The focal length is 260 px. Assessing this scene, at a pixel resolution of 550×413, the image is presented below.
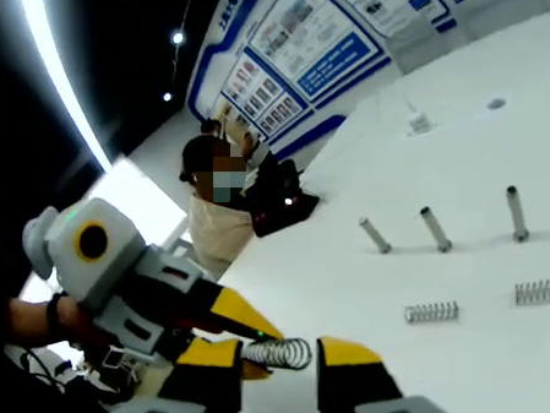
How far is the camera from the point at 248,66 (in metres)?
2.873

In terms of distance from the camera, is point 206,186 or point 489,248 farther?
point 206,186

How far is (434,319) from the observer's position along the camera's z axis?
0.183 metres

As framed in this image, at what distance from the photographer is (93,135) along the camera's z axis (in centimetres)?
249.3

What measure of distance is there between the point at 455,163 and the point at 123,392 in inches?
157.82

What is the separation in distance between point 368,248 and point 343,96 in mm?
2523

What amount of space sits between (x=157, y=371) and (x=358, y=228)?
3260 millimetres

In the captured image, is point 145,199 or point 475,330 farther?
point 145,199

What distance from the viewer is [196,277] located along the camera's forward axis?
161 millimetres

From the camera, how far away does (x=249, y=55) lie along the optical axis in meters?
2.699

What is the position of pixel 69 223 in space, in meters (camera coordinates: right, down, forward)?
(-0.129, 0.009, 0.124)

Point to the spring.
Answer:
[281,354]

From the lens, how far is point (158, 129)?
431.6 cm

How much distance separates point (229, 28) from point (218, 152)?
2537 millimetres

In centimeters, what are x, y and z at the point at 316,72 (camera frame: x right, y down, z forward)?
(42.7, -140.6, 242.1)

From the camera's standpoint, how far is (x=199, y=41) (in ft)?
9.417

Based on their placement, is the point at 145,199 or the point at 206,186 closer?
the point at 206,186

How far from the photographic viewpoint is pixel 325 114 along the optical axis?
111.15 inches
